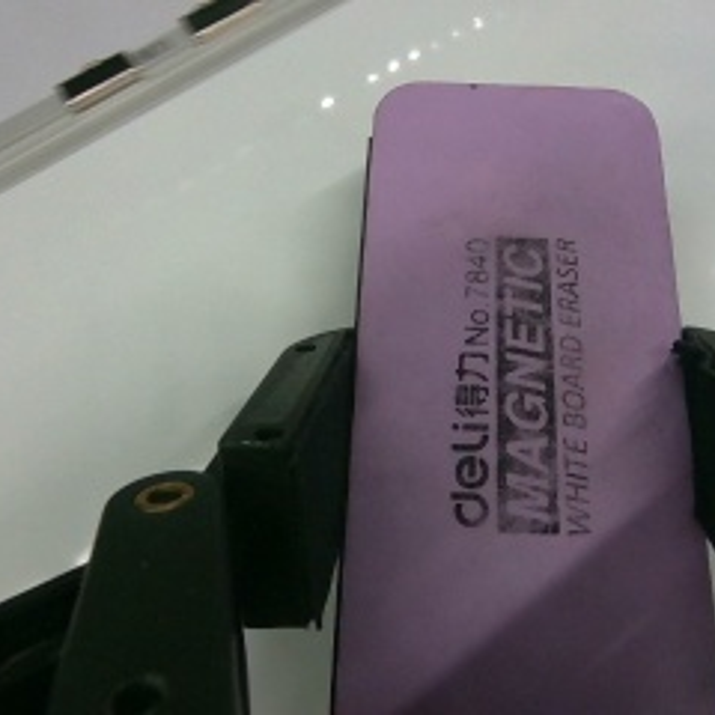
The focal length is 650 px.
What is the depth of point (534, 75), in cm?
15.3
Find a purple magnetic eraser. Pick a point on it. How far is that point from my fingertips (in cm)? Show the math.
Where the fingertips would meet: pixel (514, 394), depth ~ 11.2 cm
Purple magnetic eraser: pixel (528, 606), depth ~ 7.6 cm
Forward = object depth - fingertip depth = 7.6 - 11.2 = -3.6 cm
Right of the fingertips ~ -0.2 cm
Down from the fingertips ~ 2.3 cm
Total distance = sqrt(forward**2 + right**2 + down**2) = sqrt((-3.6)**2 + (-0.2)**2 + 2.3**2) = 4.3 cm
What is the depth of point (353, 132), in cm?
15.0
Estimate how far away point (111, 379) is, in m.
0.131
